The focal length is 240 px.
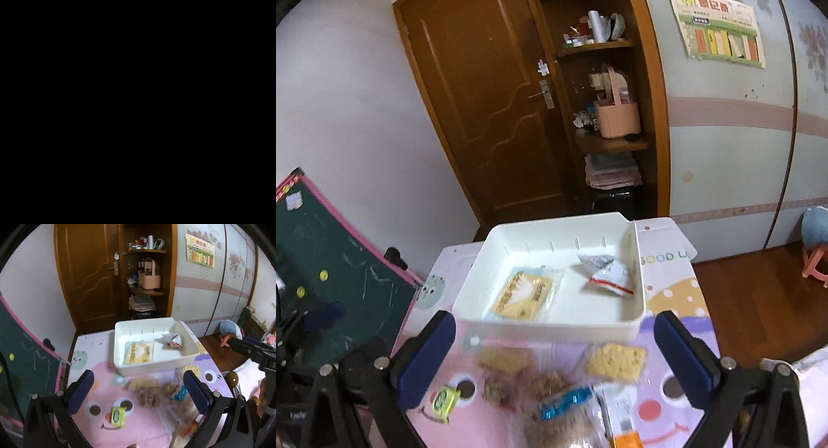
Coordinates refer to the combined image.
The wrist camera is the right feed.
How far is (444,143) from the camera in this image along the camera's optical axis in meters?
1.48

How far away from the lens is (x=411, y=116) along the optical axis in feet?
3.86

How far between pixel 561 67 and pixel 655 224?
3.684 ft

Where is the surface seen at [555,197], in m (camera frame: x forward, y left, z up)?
(1.723, -0.028, 0.196)

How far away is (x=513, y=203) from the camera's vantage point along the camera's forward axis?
1.79 m

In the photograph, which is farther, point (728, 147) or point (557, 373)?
point (728, 147)

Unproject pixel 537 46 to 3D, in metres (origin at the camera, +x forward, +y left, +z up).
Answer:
(1.084, 0.087, 1.044)

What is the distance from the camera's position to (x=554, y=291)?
0.44m

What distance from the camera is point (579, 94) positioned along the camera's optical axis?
1242 millimetres

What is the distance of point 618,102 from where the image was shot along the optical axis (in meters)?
0.85

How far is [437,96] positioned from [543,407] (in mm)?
1710

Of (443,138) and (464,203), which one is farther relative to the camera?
(464,203)

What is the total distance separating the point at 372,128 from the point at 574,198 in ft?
4.61

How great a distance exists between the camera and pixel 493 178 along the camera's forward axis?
1.67 m

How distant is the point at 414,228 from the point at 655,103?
1.30 metres

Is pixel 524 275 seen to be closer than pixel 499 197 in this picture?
Yes

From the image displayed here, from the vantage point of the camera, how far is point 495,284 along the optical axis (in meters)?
0.50
